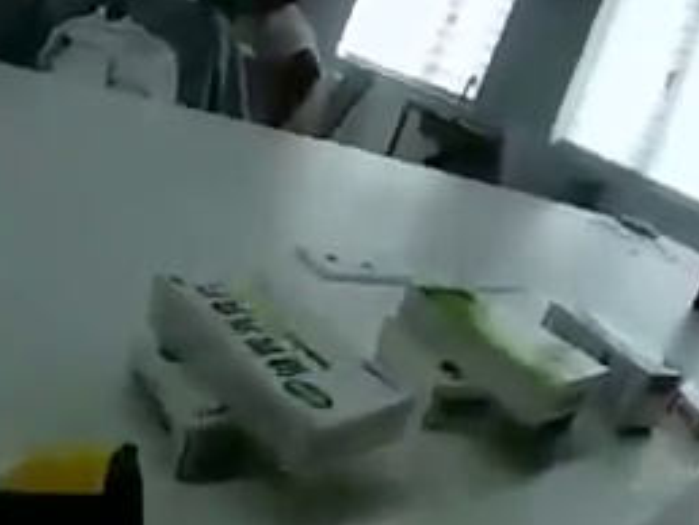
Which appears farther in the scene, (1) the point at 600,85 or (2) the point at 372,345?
(1) the point at 600,85

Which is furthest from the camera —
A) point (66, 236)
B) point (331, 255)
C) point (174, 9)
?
point (174, 9)

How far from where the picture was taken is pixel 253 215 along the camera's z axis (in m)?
0.59

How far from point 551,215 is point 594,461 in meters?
1.06

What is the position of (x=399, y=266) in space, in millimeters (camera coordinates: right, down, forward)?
(52, 4, 597)

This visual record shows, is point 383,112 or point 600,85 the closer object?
point 600,85

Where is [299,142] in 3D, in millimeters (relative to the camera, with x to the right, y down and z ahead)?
(-95, -220, 1043)

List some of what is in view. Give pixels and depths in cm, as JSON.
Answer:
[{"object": "long white box", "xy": [277, 372], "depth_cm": 23.0}]

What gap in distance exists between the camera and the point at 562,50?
2905 mm

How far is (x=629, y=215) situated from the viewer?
258.1 centimetres

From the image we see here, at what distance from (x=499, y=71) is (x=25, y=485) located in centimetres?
354.5

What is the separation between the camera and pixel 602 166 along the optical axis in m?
2.72

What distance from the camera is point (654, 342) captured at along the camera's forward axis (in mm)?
640

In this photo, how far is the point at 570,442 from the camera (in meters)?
0.36

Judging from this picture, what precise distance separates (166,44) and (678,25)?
256.2 centimetres

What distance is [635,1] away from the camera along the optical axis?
2.58m

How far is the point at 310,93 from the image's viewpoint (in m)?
1.74

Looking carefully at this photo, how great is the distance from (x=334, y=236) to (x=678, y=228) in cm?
234.6
